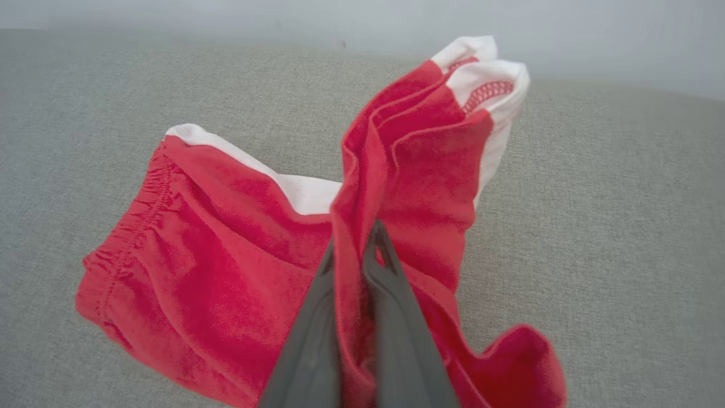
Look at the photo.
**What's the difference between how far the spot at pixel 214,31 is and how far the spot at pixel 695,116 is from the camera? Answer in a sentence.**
Taking the spot at pixel 695,116 as the reference, the spot at pixel 214,31 is farther away by 211 millimetres.

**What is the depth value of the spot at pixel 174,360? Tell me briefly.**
The spot at pixel 174,360 sits 155 millimetres from the camera.

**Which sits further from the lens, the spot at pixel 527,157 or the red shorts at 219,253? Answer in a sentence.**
Of the red shorts at 219,253 and the spot at pixel 527,157, the more distant from the viewpoint is the spot at pixel 527,157.

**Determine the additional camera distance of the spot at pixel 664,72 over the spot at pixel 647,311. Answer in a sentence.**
The spot at pixel 664,72 is farther from the camera than the spot at pixel 647,311 by 187 millimetres.

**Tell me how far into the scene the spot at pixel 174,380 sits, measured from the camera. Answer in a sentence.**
Measured from the camera, the spot at pixel 174,380 is 160 millimetres away.

